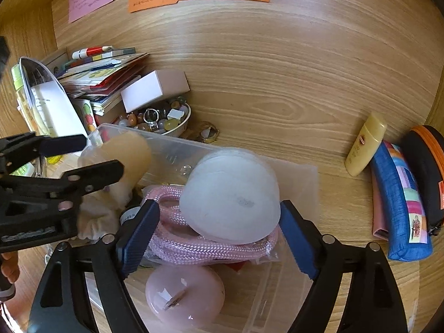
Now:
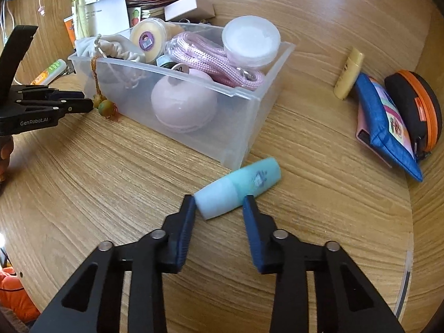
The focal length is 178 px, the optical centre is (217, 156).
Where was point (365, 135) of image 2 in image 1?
[383, 234]
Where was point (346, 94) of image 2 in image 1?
[360, 170]
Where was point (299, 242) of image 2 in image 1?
on the gripper
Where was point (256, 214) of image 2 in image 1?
on the gripper
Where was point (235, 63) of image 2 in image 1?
hidden
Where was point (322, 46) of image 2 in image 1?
[332, 113]
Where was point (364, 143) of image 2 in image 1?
[381, 237]
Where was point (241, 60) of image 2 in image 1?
hidden
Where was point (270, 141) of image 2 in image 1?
[285, 297]
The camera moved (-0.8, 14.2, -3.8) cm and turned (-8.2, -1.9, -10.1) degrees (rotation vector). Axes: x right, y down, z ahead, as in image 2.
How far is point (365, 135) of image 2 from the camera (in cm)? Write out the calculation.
Match in image 1: (383, 234)
Lens distortion: too large to triangulate
Depth ≈ 18.2 cm
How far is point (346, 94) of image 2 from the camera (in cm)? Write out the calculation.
Match in image 1: (360, 170)
Lens distortion: too large to triangulate
Depth ≈ 24.3 cm
